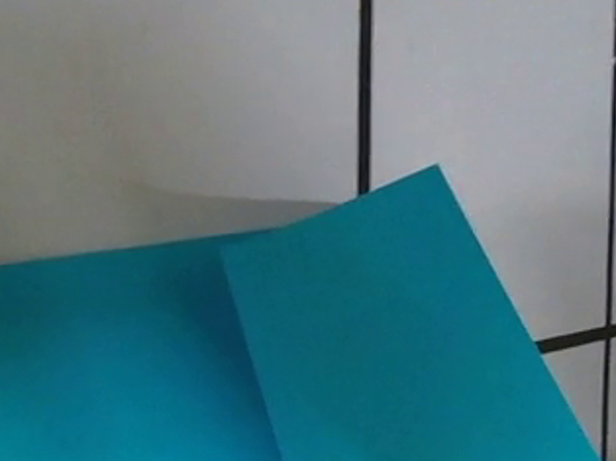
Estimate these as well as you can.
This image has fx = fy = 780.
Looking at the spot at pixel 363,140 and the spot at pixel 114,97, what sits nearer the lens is the spot at pixel 114,97.
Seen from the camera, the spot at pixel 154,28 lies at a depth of 12.4 cm.
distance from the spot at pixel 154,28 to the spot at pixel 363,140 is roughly 4.9 cm
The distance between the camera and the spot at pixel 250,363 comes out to 13.7 cm.
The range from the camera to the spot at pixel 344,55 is 15.1 cm.
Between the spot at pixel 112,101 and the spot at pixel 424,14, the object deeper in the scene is the spot at pixel 424,14.
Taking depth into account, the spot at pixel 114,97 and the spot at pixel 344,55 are 5.0 cm apart.
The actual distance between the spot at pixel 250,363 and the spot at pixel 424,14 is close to 8.3 cm.
